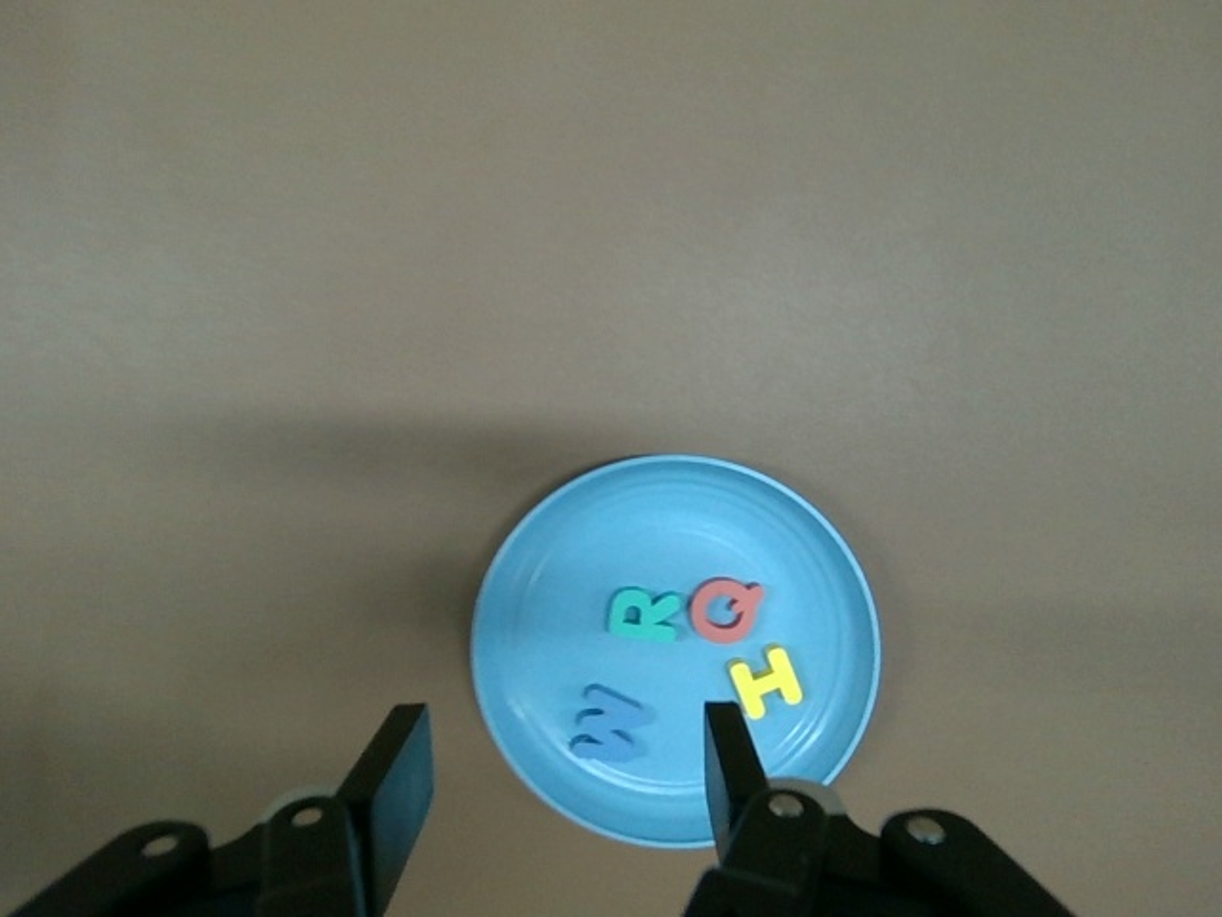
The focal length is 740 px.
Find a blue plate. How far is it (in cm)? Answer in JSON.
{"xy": [673, 583], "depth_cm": 37.3}
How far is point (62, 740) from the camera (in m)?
0.40
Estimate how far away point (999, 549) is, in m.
0.37
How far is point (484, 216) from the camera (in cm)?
36.5
